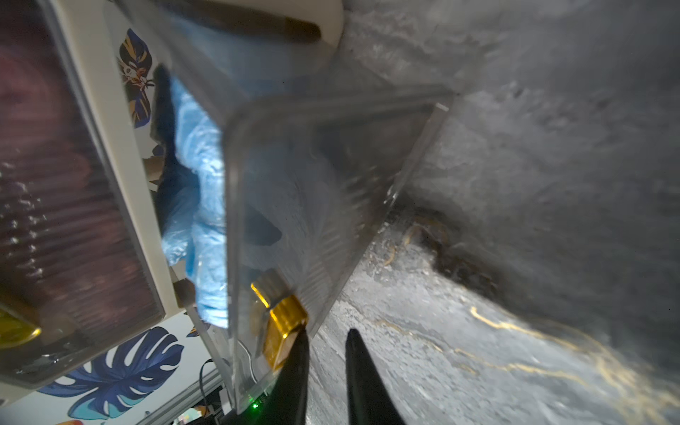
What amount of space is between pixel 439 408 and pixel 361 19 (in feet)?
0.552

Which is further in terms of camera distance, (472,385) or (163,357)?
(163,357)

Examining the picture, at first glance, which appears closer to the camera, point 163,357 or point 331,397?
point 331,397

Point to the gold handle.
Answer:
[284,323]

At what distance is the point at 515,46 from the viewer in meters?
0.063

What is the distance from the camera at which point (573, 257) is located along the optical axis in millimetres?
66

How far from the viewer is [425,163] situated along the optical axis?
0.292 ft

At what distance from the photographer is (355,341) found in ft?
0.275

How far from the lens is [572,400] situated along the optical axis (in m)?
0.075

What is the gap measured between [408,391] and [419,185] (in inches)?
4.33

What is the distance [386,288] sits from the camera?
0.122 meters

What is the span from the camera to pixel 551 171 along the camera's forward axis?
0.211 feet

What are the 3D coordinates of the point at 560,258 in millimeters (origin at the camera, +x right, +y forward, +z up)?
(66, 68, -13)

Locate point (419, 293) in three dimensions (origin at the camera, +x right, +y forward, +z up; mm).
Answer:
(41, 108, -36)

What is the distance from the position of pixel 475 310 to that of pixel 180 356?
74.1cm

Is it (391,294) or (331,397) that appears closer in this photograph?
(391,294)

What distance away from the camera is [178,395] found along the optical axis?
631 mm

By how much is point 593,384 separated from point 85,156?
158 mm
